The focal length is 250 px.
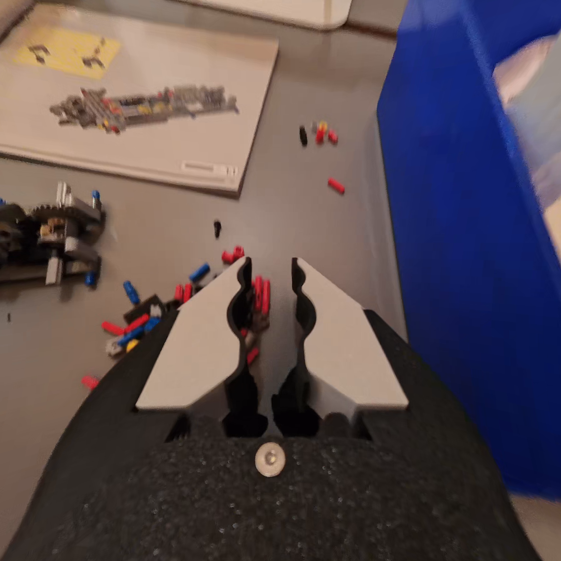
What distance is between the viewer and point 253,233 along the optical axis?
0.19 m

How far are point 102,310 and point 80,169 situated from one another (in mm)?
123

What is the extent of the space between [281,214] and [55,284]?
16.4cm

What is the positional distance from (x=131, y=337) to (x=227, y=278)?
8.5 centimetres

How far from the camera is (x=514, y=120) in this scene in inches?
3.68

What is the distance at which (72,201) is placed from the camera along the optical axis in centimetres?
16.0

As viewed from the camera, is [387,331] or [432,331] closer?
[387,331]

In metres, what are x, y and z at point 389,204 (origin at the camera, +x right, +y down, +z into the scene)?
(0.086, -0.060, 0.204)

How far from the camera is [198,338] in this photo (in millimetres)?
82

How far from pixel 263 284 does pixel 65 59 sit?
292 mm

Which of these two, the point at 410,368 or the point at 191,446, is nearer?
the point at 191,446

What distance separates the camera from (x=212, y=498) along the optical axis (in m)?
0.04

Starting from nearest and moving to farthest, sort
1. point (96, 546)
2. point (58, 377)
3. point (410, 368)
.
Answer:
point (96, 546), point (410, 368), point (58, 377)

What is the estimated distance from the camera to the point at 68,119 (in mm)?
212

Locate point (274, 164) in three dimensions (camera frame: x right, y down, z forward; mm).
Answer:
(-6, -97, 214)

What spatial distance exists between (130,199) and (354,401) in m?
0.21

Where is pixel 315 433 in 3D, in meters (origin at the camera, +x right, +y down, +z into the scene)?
(0.020, 0.088, 0.143)

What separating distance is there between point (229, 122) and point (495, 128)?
0.20 m

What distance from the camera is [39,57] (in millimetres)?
234

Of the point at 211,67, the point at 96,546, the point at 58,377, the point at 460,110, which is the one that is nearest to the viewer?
the point at 96,546

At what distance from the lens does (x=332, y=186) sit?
208mm

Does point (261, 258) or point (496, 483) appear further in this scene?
point (261, 258)

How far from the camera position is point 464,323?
0.11 metres
